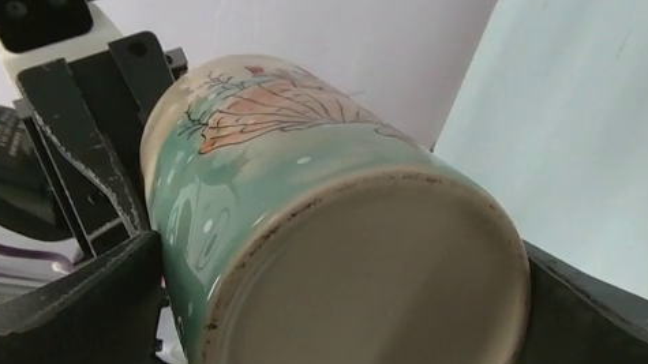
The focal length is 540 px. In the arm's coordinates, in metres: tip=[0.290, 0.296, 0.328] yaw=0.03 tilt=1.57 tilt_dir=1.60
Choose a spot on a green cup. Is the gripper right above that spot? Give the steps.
Green cup: pixel (349, 282)
Going straight down, the gripper lands at: (332, 237)
Error right in the picture ≈ 0.033 m
Error up in the picture ≈ -0.032 m
Picture right, in the arm's axes = (cos(yaw), sin(yaw)) = (cos(0.03), sin(0.03)) = (1.000, 0.030)
Picture up, in the arm's axes = (-sin(yaw), cos(yaw)) = (-0.030, 1.000)
Move = error right × picture right + error up × picture up = 0.033 × (1.000, 0.030) + (-0.032) × (-0.030, 1.000) = (0.034, -0.031) m
New position = tip + move = (0.290, 0.296) + (0.034, -0.031) = (0.324, 0.265) m
Length of the move = √(0.034² + (-0.031)²) = 0.046 m
Lined up (within 0.02 m)? 0.046 ≥ 0.02, so no
